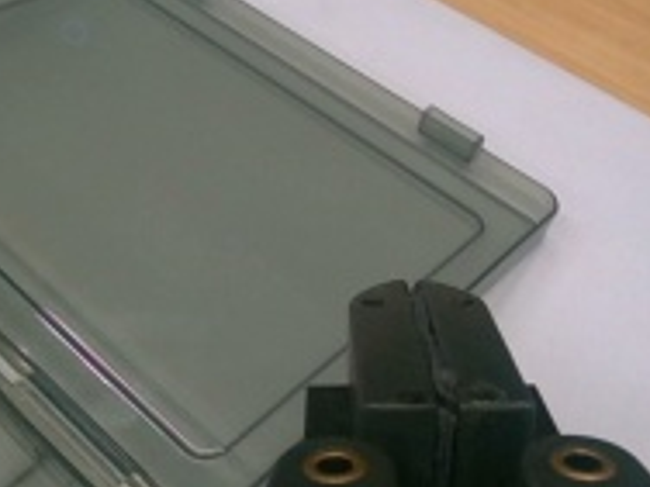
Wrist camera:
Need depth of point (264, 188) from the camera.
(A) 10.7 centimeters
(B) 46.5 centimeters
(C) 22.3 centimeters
C
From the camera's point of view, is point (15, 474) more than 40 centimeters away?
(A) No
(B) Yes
A
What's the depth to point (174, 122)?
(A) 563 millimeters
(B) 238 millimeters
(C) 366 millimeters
B
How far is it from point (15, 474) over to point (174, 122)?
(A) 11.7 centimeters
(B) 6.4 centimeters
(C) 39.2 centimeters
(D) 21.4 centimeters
A
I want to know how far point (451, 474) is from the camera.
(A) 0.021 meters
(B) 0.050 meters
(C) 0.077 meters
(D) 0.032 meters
C
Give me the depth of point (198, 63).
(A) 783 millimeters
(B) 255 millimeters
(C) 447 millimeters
B
